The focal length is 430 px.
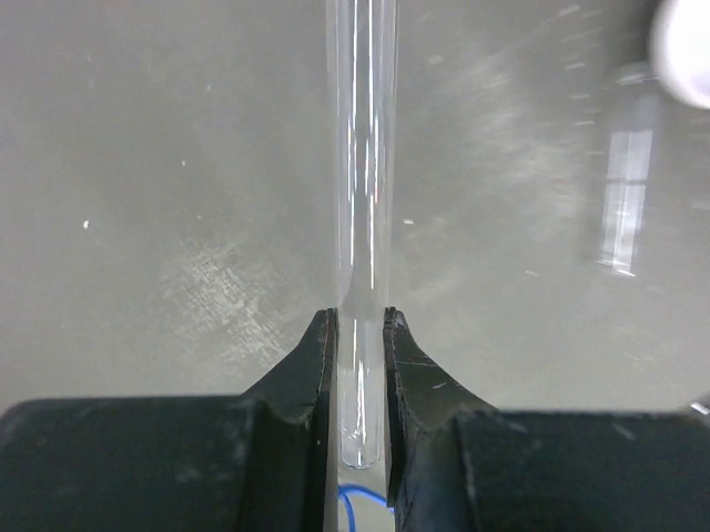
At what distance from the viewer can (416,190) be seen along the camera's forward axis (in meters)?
0.222

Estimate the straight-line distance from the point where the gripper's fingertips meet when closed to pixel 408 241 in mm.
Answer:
90

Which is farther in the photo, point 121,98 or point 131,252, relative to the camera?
point 131,252

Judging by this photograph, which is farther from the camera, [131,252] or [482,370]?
[482,370]

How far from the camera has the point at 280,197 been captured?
0.223m

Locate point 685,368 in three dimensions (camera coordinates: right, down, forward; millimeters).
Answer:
(191, 60, 252)

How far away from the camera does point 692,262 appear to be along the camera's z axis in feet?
0.766

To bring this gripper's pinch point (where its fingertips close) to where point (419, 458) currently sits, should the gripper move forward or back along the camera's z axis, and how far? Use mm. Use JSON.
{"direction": "back", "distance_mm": 100}

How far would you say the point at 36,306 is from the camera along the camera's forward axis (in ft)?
0.786

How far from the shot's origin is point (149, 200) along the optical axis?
0.732 feet

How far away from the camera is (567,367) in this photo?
0.826 feet

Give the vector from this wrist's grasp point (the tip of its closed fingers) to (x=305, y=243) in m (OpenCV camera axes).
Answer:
(-0.030, -0.032, 0.081)

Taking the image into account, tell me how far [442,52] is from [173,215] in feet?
0.514

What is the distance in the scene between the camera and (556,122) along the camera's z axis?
0.697ft

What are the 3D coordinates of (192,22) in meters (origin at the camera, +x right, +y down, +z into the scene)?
(-0.078, -0.114, 0.199)

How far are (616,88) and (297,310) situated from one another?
197 millimetres

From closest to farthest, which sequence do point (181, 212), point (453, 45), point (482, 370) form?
1. point (453, 45)
2. point (181, 212)
3. point (482, 370)

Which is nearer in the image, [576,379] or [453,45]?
[453,45]

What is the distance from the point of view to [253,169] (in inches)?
8.61

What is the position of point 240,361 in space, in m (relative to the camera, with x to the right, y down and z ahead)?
(-0.070, 0.055, 0.250)

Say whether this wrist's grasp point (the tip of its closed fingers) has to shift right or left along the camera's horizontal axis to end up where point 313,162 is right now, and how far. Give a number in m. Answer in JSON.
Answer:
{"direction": "left", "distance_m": 0.025}

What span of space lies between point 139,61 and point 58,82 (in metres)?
0.042

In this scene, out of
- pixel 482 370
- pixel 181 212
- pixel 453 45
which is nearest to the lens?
pixel 453 45

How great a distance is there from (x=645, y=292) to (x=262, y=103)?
0.228 metres

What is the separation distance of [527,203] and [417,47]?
0.095m

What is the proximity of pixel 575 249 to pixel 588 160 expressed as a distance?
4.7cm

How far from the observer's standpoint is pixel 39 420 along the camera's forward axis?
3.3 centimetres
